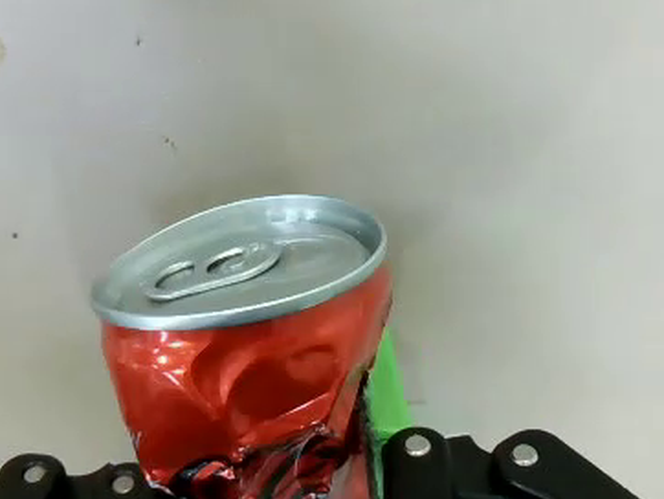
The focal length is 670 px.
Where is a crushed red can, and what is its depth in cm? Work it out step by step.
Position in the image: (243, 314)
Edge pixels: (122, 414), (360, 398)
Span in pixels = sqrt((360 - 122)**2 + (414 - 398)**2) = 239 px
Actual span ~ 4.3 cm
Depth = focal length * actual span / span in pixels = 670 * 4.3 / 239 = 12.1 cm
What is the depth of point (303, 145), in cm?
15.5
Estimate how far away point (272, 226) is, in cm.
14.1
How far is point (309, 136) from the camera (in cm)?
15.5
